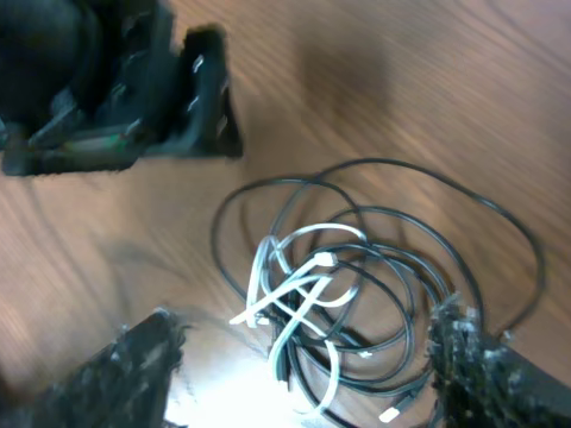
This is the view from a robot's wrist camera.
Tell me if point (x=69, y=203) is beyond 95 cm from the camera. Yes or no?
no
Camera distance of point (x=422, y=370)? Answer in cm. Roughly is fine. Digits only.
31
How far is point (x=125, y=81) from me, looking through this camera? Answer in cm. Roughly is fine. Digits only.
16
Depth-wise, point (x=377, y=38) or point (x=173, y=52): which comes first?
point (x=173, y=52)
